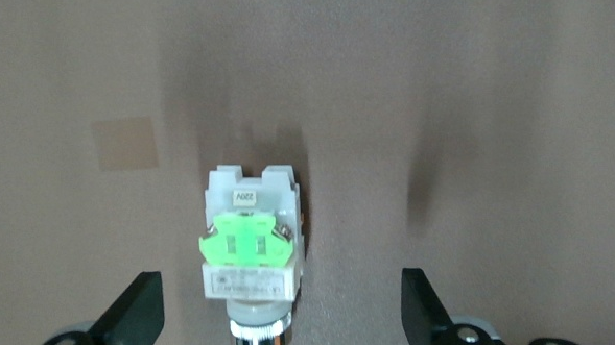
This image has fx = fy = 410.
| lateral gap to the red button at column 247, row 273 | Left by 1.3 centimetres. |
